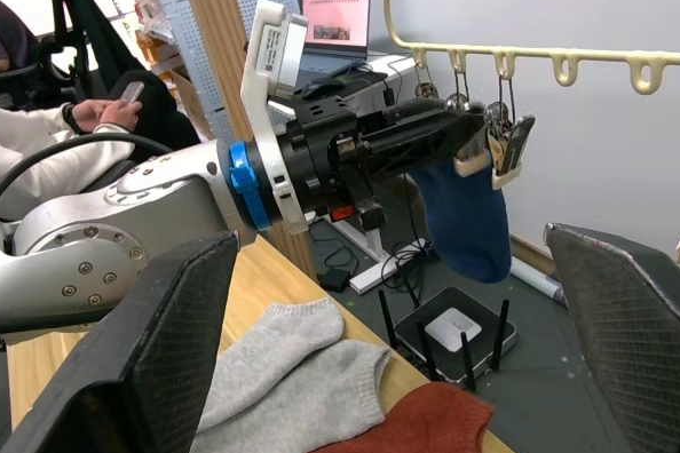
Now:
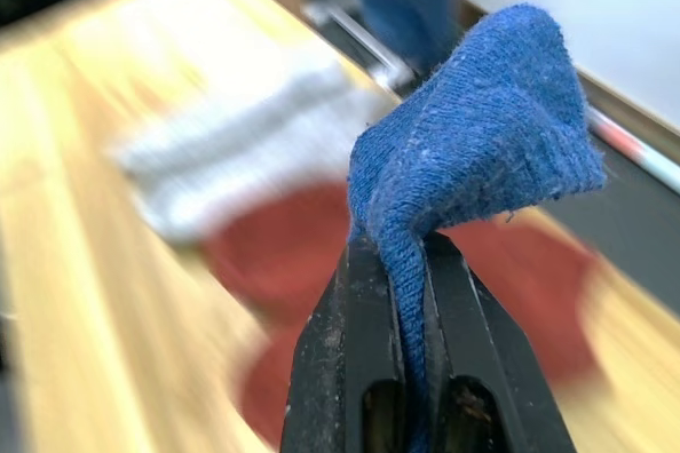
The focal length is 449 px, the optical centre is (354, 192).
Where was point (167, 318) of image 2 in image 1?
out of view
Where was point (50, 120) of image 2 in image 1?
hidden
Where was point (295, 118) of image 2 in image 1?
[298, 368]
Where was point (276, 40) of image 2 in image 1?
[277, 285]
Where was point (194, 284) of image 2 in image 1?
out of view
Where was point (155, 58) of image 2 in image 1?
hidden
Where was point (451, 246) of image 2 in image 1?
on the gripper
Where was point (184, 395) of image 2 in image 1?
out of view
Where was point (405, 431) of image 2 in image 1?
on the gripper
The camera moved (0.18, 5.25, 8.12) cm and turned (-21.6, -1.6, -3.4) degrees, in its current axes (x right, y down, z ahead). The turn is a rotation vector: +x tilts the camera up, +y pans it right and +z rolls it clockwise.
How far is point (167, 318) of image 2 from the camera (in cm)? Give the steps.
Match in image 1: out of view, so can't triangulate
Depth by eye ≈ 27.6 cm
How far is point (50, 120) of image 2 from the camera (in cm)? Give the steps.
Match in image 1: hidden, so can't triangulate
Depth by eye ≈ 41.1 cm
